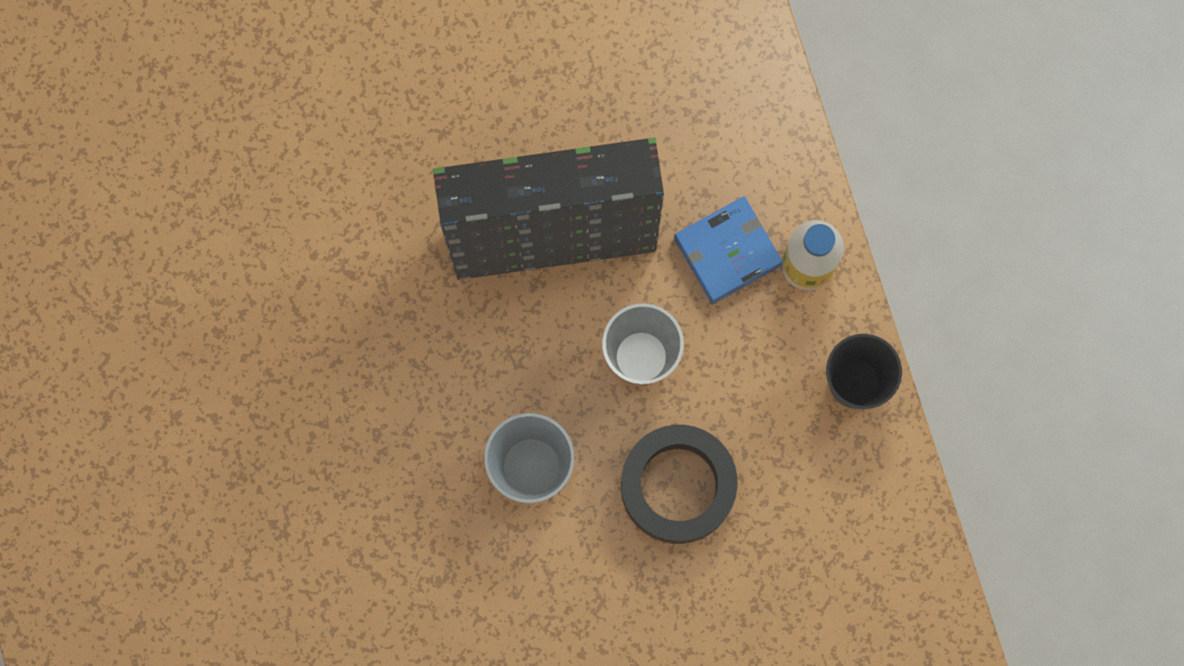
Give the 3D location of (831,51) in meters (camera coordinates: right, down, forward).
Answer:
(0.317, -0.373, 3.292)

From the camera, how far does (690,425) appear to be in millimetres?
2455

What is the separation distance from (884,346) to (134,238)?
2.517 ft

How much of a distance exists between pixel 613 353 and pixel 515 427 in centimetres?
12.7

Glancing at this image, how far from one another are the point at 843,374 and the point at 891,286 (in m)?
0.757

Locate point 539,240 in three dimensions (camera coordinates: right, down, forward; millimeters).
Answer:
(-50, -88, 2383)

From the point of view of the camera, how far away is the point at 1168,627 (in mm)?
3176

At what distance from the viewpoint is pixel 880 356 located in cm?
246.7

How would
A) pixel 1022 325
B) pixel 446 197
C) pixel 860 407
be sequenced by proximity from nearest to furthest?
pixel 446 197
pixel 860 407
pixel 1022 325

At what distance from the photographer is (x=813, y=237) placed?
2394 millimetres

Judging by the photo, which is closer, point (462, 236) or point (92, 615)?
point (462, 236)

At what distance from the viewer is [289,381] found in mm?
2510

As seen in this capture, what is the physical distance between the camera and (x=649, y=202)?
2.276 m

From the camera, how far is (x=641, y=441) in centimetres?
245.2

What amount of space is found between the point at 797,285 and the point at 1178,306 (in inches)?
36.10

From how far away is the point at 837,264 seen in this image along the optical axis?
2.434 m

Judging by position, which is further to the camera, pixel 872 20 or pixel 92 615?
pixel 872 20
